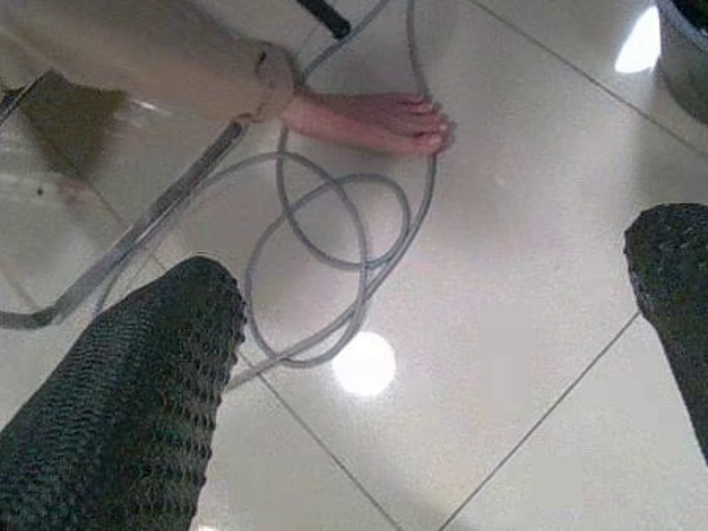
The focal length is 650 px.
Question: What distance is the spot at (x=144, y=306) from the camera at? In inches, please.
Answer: 3.2 inches

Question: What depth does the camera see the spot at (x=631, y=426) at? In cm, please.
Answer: 66.7 centimeters

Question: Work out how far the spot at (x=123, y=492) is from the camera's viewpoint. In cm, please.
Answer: 6.6 centimeters

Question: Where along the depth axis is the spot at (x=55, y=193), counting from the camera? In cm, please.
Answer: 102.7 centimeters

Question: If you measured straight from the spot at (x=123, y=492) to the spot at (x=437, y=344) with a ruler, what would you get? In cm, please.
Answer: 71.1 centimeters

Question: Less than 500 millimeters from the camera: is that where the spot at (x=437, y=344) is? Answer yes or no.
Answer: no

